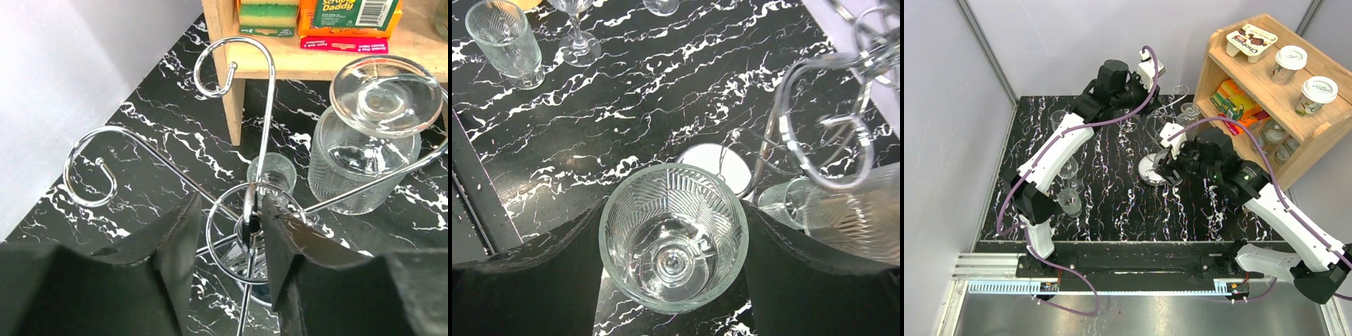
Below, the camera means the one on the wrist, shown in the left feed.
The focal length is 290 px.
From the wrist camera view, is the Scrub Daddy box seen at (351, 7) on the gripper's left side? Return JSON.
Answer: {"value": false}
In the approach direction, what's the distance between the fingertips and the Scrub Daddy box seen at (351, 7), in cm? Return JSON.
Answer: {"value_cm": 20.3}
